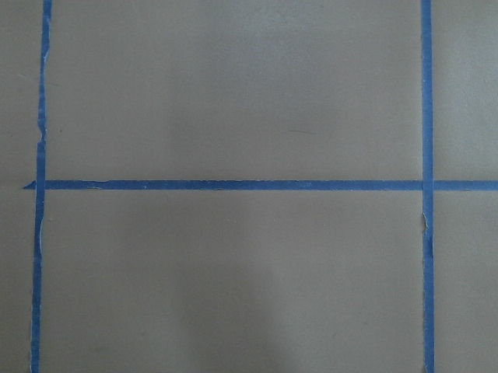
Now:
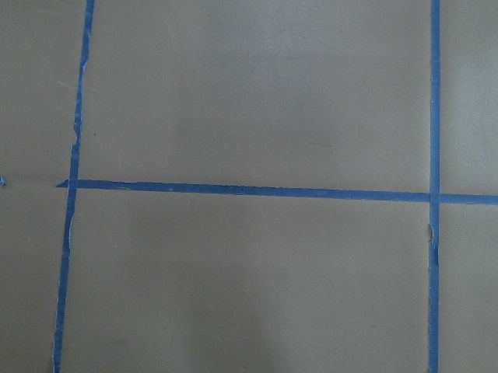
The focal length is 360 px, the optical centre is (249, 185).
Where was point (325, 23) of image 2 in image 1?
out of view
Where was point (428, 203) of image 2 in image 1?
[421, 192]
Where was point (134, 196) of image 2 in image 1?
[106, 196]
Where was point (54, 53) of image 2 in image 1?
[12, 43]
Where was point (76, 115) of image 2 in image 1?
[40, 110]
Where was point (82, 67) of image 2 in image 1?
[43, 57]
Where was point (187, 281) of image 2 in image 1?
[167, 284]
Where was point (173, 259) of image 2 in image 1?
[151, 261]
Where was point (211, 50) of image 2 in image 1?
[181, 33]
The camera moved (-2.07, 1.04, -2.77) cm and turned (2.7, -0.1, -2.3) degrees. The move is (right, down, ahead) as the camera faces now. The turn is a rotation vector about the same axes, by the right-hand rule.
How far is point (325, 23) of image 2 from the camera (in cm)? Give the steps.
Same point in image 1: out of view, so can't triangulate
Estimated depth ≈ 40.9 cm
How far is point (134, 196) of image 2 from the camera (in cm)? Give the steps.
Same point in image 1: (106, 196)
Lens distortion: small
Without the rotation = (106, 196) rotated by (-2.7, 0.1, 2.3) degrees = (106, 207)
Parallax in x = 106 - 134 = -28 px
Pixels from centre = 106 - 249 = -143 px
Depth = (focal length × move right - pixels from centre × move ahead) / parallax = (360 × (-2.07) - (-143) × (-2.77)) / (-28) = (-745.2 - 396.11) / (-28) = -1141.31 / (-28) = 40.8 cm
